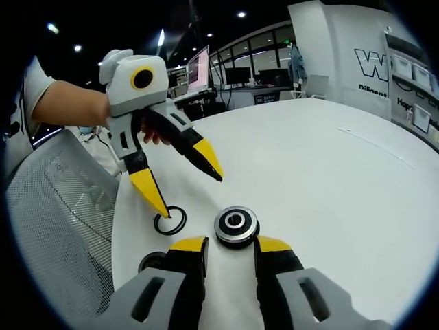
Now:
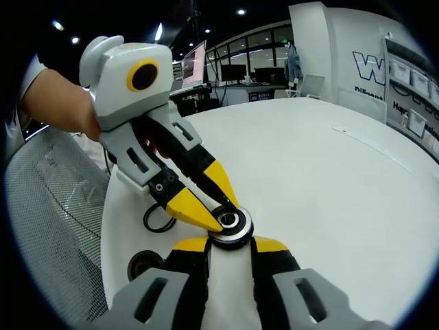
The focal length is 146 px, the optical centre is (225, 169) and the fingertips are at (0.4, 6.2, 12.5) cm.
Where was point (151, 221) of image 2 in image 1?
[161, 224]
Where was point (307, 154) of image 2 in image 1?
[312, 155]
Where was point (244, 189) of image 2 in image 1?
[250, 191]
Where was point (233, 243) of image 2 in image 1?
[239, 243]
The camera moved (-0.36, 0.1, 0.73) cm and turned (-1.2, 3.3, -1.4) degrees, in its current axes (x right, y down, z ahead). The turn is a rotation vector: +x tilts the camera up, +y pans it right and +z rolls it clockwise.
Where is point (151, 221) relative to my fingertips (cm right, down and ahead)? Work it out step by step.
Same point in image 1: (161, 224)
Lens distortion: too large to triangulate
Depth ~ 15.2 cm
Right of the camera ~ -8.9 cm
Down from the camera ~ 6.3 cm
From the fingertips = (right, down, depth) - fingertips = (-8.9, 6.3, 15.2) - (0.4, 6.2, 12.5) = (-9.3, 0.1, 2.7) cm
If I closed now, would that point be between the fingertips? no
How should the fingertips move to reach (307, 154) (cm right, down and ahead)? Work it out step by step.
Same point in image 1: (312, 155)
Lens distortion: too large to triangulate
Depth ~ 23.5 cm
Right of the camera ~ 14.9 cm
Down from the camera ~ -2.8 cm
From the fingertips = (right, down, depth) - fingertips = (14.9, -2.8, 23.5) - (0.4, 6.2, 12.5) = (14.5, -9.0, 11.0) cm
If I closed now, would that point be between the fingertips? no
